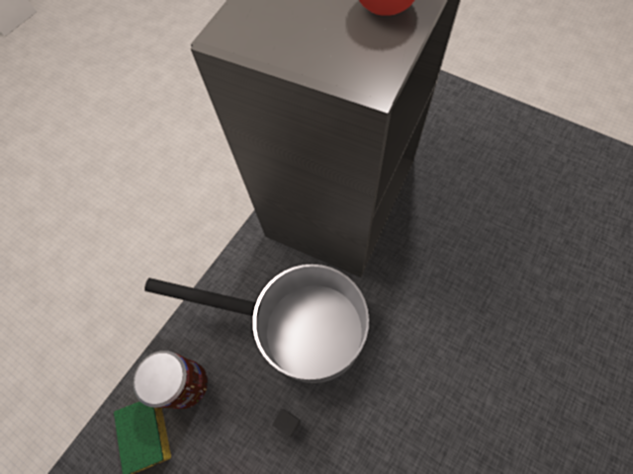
How far off is the pot at (296, 319) from whoever took this picture, in cm? Roughly is fine. Write numbers in words.
Answer:
Sixty-eight centimetres.
For this image, determine the depth of the can at (169, 381). I need it in cm. Roughly is fine. Write numbers in words.
Answer:
Fifty-five centimetres.
Find the distance between the sponge at (140, 436) and the camera. I need it in cm. Roughly is fine. Write numbers in words.
Answer:
Fifty-nine centimetres.
